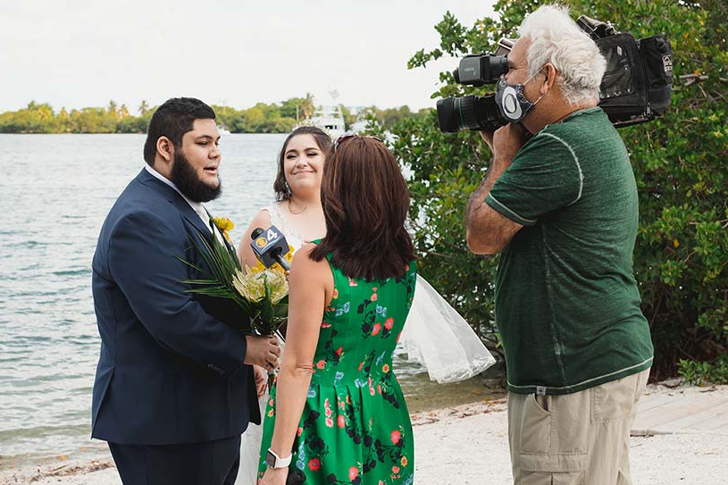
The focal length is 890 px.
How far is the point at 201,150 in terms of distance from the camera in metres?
3.49

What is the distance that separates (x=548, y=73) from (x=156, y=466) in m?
1.98

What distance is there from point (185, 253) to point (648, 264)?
5785mm

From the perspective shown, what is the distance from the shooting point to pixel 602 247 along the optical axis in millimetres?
2818

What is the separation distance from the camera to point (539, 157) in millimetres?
2763

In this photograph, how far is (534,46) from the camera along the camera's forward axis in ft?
9.44

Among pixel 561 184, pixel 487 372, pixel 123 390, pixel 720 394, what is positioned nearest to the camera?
pixel 561 184

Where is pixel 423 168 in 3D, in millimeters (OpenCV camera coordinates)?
(649, -804, 9619)

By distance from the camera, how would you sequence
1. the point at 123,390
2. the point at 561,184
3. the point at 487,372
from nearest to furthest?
1. the point at 561,184
2. the point at 123,390
3. the point at 487,372

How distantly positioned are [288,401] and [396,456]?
0.52 metres

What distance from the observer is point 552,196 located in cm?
274

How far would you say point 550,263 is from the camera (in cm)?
282

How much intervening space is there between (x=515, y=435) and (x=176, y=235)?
56.2 inches

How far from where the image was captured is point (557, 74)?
288cm

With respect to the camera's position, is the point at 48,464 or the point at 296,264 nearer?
the point at 296,264

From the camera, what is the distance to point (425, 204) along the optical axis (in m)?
9.10

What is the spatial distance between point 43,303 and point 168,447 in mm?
17829

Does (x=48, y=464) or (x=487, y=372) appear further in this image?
(x=487, y=372)

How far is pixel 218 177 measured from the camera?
3629 millimetres

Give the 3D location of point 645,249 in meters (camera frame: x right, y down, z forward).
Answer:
(2.59, 0.07, 8.19)

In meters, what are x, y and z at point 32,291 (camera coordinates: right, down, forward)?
(-8.04, 1.19, 21.37)

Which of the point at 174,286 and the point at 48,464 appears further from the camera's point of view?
the point at 48,464

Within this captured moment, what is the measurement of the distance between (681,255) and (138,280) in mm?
5924
